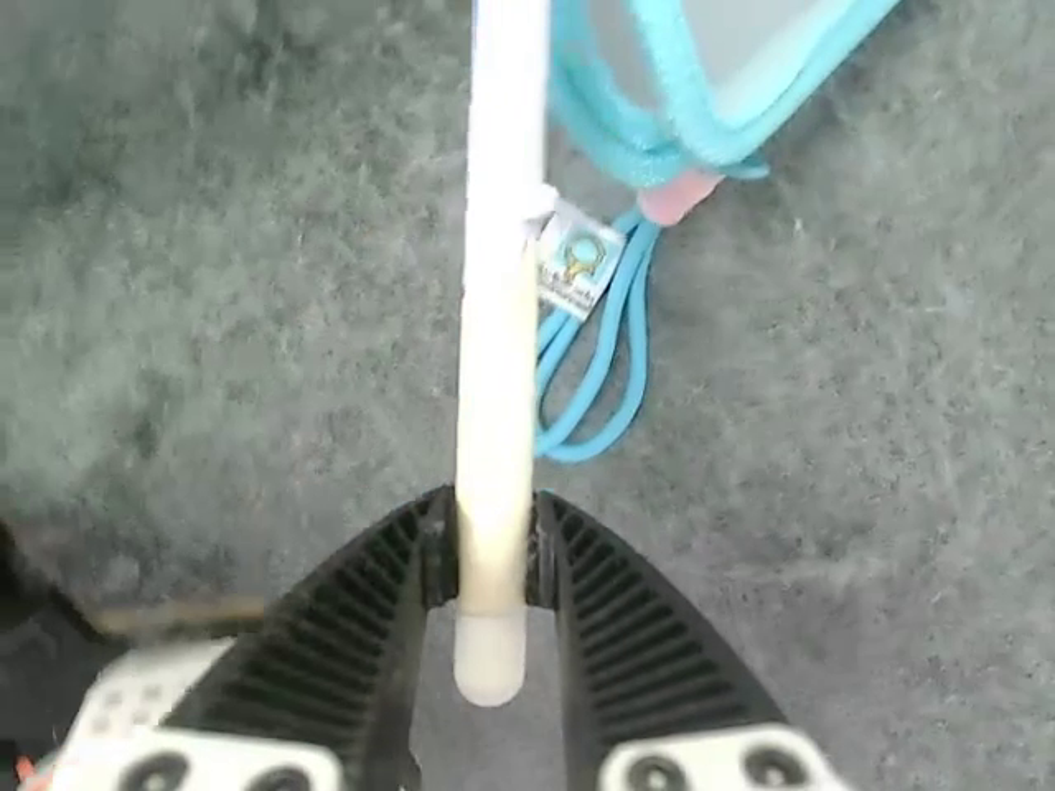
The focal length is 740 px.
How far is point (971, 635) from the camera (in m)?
0.290
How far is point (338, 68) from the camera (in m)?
0.227
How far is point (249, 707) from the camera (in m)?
0.081
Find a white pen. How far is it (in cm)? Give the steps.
Location: (501, 248)
Endpoints: (460, 351), (534, 354)
Size in pixels = √((534 − 460)² + (354 − 351)²) = 74 px
True size ≈ 1.3 cm
Distance from the camera = focal length × true size ÷ size in pixels = 740 × 1.3 ÷ 74 = 13.0 cm
